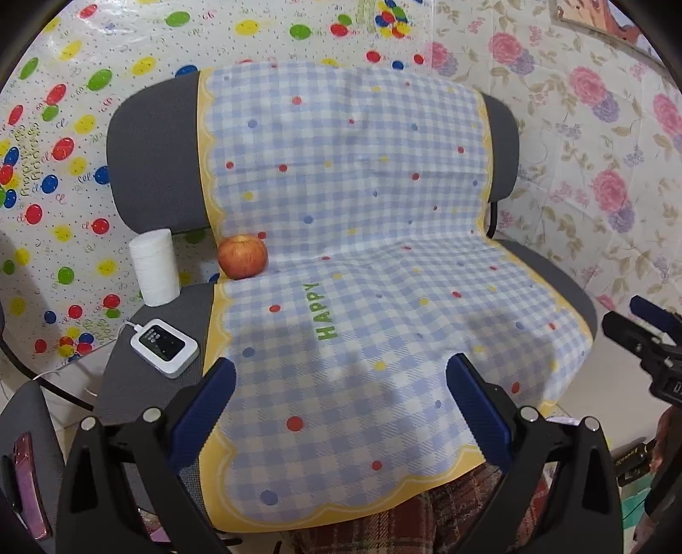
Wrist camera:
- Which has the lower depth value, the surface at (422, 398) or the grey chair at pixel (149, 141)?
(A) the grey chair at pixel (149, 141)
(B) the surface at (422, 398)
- B
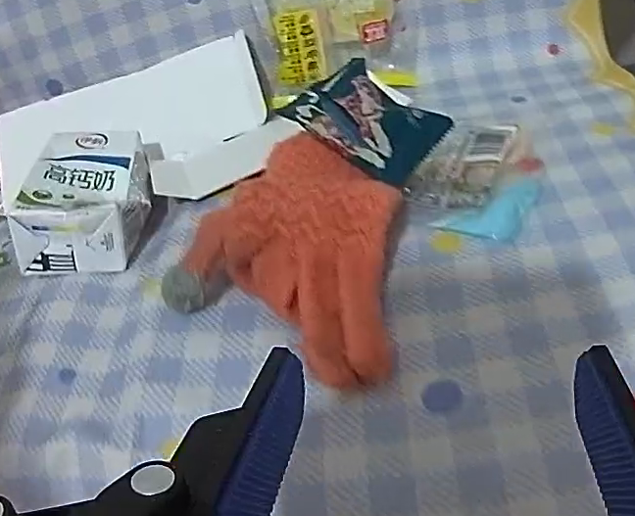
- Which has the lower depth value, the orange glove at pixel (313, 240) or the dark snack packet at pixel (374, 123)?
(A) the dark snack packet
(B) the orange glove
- B
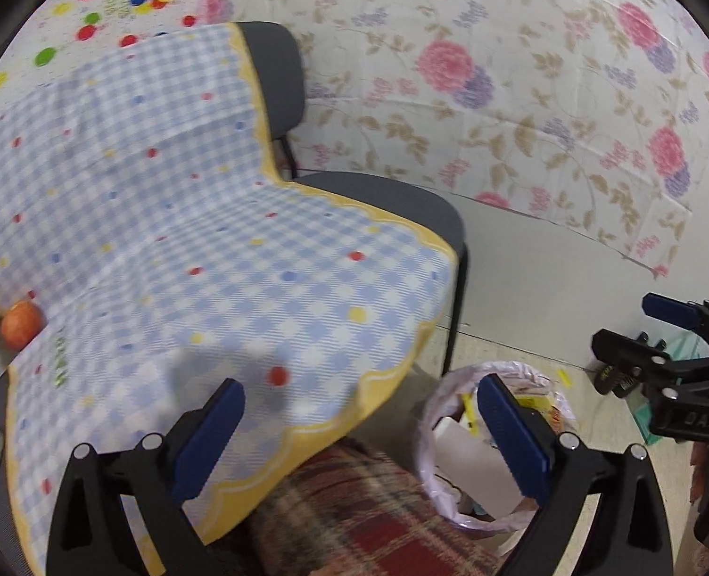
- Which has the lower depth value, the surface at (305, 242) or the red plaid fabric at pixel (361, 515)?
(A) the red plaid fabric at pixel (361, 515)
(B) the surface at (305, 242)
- A
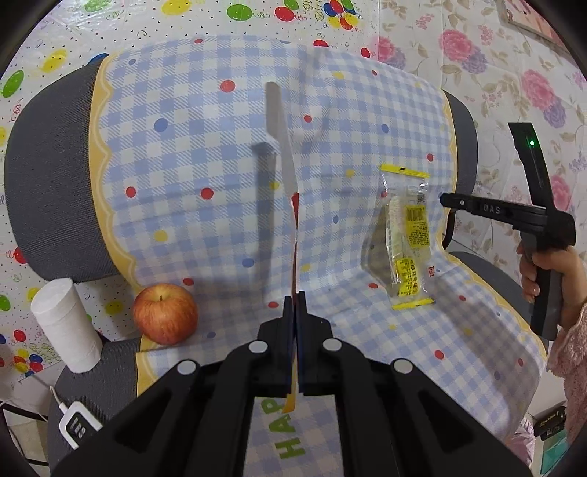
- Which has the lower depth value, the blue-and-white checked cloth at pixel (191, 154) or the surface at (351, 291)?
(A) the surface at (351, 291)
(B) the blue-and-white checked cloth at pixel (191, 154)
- B
